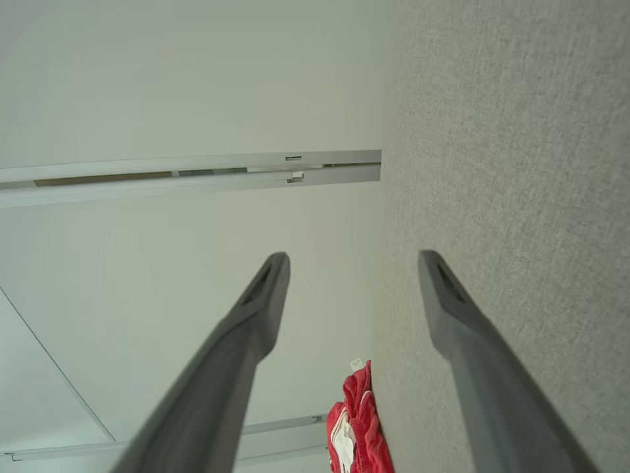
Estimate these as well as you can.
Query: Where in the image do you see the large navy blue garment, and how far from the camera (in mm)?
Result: Can't see any large navy blue garment
